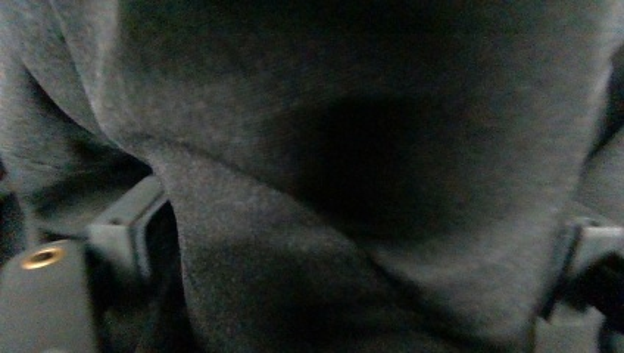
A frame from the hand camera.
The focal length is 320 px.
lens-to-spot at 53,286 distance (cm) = 5.8
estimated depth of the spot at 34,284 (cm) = 5.8
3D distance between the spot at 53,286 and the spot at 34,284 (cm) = 0.4
